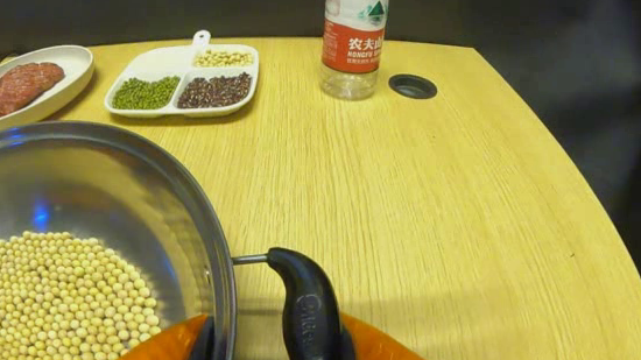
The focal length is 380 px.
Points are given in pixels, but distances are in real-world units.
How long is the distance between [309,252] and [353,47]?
0.22 m

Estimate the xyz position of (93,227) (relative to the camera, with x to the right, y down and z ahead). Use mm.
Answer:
(-144, 37, 207)

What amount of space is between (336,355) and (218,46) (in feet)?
1.39

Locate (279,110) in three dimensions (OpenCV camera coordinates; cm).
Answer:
(-3.9, -7.6, 35.2)

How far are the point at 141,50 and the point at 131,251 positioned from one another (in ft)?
1.26

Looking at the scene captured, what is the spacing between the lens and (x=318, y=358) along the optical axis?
4.25 inches

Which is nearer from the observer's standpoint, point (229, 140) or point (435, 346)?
point (435, 346)

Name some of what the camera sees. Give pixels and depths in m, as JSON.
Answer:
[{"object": "table", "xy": [445, 203], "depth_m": 0.270}]

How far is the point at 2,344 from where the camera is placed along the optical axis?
0.458ft

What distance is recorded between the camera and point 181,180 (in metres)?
0.16

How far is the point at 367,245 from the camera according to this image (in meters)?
0.24

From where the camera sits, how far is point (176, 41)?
0.47 m

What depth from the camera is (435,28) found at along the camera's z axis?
1.567 feet

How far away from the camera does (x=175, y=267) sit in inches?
7.08

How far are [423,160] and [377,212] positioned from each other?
0.08 metres

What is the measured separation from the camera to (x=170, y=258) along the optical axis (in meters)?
0.18

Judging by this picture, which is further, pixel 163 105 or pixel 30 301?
pixel 163 105

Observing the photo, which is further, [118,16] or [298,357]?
[118,16]
